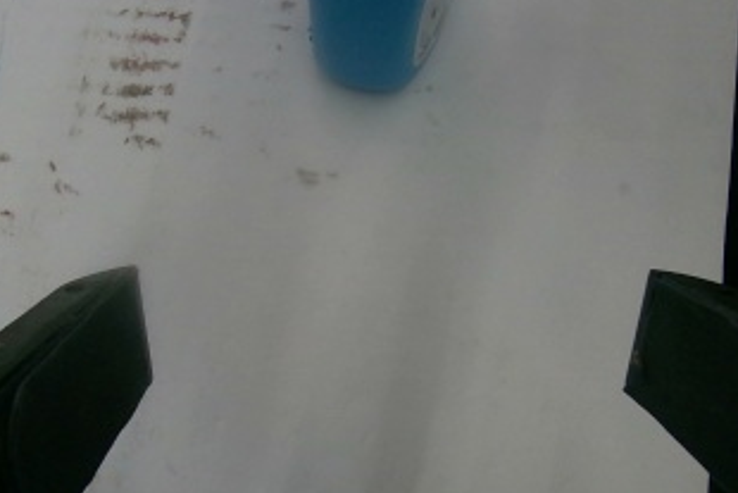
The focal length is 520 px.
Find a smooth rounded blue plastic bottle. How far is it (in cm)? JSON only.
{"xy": [374, 20], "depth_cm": 16.4}
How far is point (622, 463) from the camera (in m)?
0.187
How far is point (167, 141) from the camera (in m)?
0.208
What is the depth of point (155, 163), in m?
0.207
